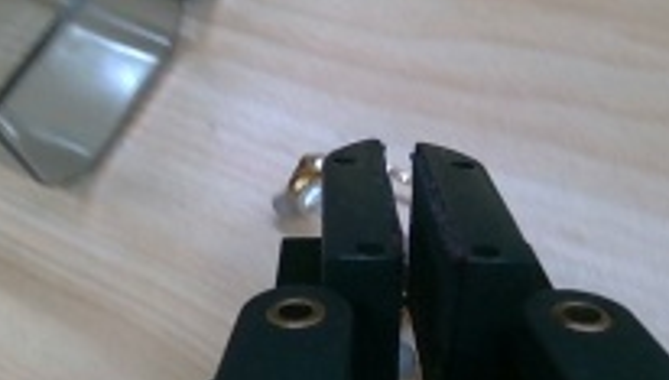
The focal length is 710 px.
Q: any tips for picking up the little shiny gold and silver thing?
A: Pinch it gently and slowly, since it's small and could slip out or get scratched.
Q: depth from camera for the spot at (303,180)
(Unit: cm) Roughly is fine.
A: 17
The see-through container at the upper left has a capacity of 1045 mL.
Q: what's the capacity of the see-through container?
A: Its capacity is 1045 mL.
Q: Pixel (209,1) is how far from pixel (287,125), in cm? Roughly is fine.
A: 5
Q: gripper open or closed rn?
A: It's nearly closed, with just a narrow gap between the jaws.
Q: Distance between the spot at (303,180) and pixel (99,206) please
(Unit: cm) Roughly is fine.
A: 5
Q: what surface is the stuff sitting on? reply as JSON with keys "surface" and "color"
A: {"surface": "wood-grain tabletop", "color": "light beige"}
